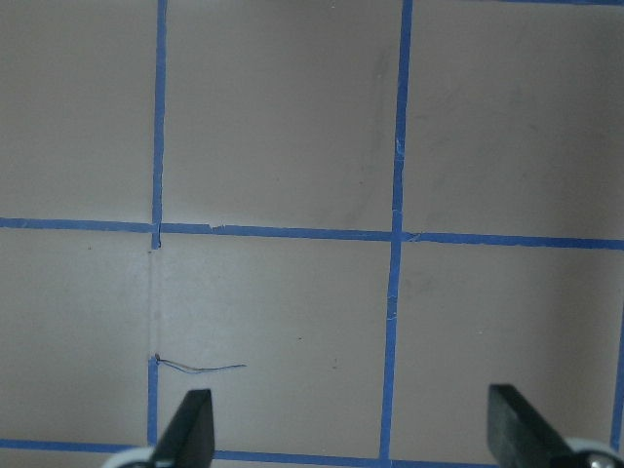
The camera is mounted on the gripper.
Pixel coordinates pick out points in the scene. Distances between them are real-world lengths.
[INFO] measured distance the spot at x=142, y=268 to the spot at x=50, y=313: 11.2 centimetres.
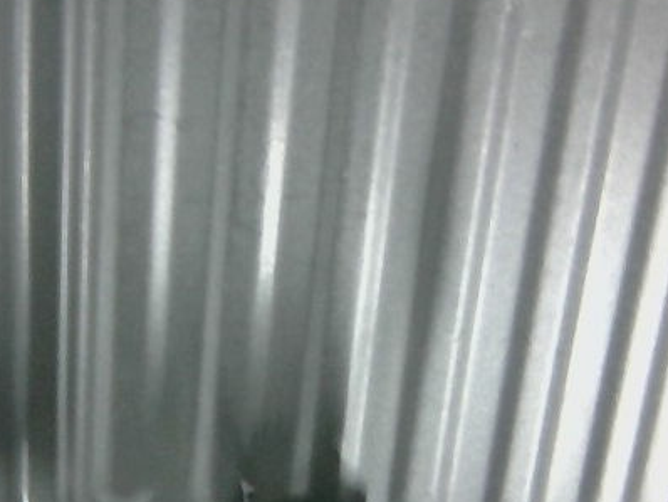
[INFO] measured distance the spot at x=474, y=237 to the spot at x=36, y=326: 8.5 centimetres.
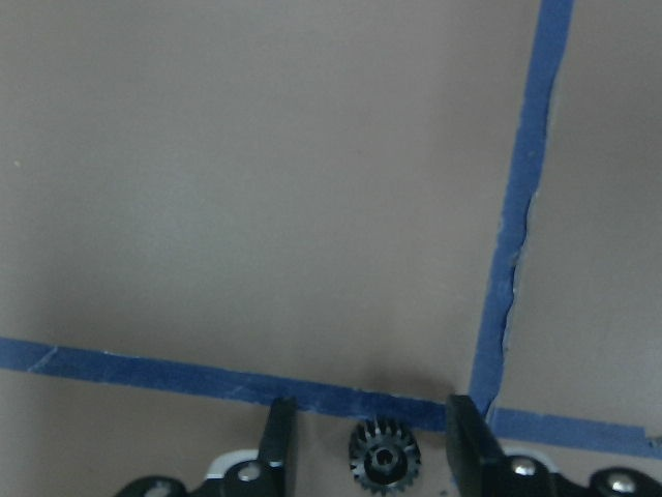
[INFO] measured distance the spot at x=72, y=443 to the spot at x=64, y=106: 10.7 centimetres.
